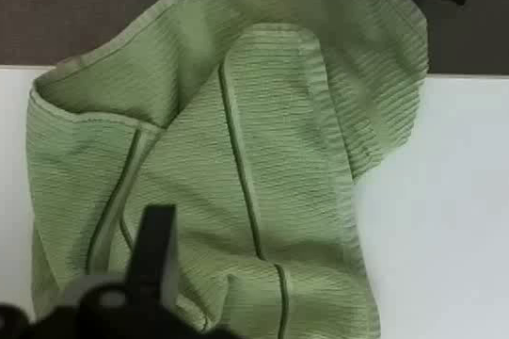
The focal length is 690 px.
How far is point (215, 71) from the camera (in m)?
0.456
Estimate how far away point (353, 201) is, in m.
0.477
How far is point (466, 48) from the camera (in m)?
1.239
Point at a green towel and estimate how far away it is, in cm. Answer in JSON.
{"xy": [232, 110], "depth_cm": 45.5}
